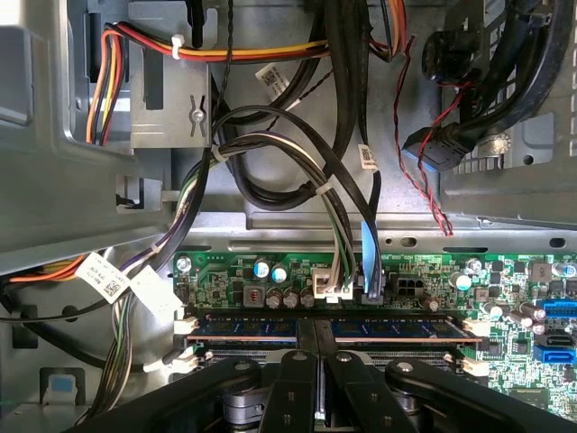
For the spot at pixel (x=1, y=140) and the spot at pixel (x=536, y=171), which is farther from the camera?
The spot at pixel (x=536, y=171).
Is the separation between the spot at pixel (x=91, y=155) and the camera under 20 cm? (Y/N)
Y.
distance from camera to the spot at pixel (x=28, y=174), in centimeters?
9.2 cm.
Camera distance of the spot at pixel (x=158, y=85), in centimeters?
14.7 cm.
What's the z-distance of the spot at pixel (x=352, y=392) from the camera, in centimeters?
9.2 cm.
What's the range from the camera to the spot at pixel (x=362, y=110), in centimeters?
19.8 cm.
Straight-line distance, the spot at pixel (x=91, y=155) to the spot at pixel (x=158, y=85), in centimeters?
4.5 cm.
